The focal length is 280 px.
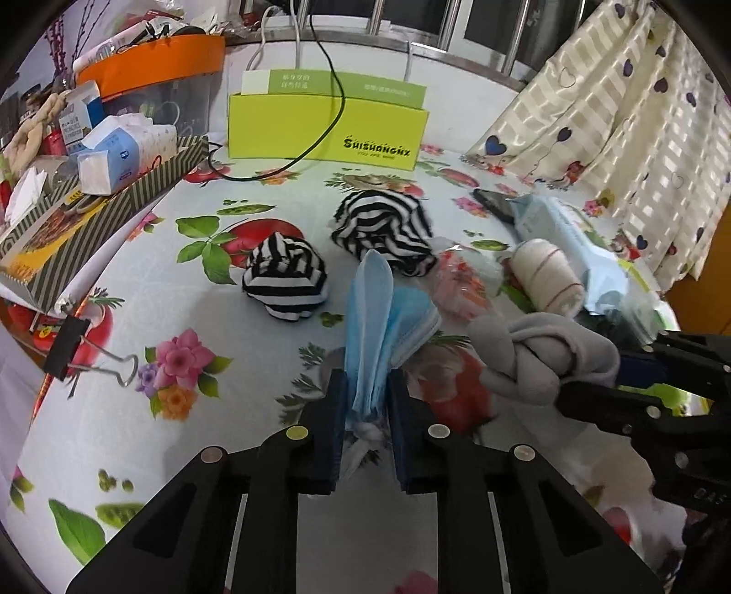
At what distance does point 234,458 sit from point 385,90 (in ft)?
1.280

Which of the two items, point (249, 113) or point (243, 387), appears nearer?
point (243, 387)

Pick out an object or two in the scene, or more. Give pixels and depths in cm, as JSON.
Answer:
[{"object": "blue face mask", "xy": [383, 320], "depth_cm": 12.0}]

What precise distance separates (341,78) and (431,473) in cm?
38.8

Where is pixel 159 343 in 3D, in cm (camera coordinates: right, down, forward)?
(-12.0, 2.2, 13.3)

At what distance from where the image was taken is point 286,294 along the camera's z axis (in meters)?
0.150

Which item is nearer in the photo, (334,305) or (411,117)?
(334,305)

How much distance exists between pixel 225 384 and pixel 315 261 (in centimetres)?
9.3

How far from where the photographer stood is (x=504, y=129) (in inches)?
17.23

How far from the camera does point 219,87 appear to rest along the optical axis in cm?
37.8

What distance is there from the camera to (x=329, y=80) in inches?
10.39

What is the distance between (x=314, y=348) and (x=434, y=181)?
317 mm

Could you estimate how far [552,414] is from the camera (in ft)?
0.380

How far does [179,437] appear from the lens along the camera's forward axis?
0.103m

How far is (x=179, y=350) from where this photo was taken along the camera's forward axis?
13.3 centimetres

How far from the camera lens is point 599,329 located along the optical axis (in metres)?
0.195

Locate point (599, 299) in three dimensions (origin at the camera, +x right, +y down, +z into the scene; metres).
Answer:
(0.211, -0.006, 0.186)

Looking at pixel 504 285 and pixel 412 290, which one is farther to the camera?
pixel 504 285
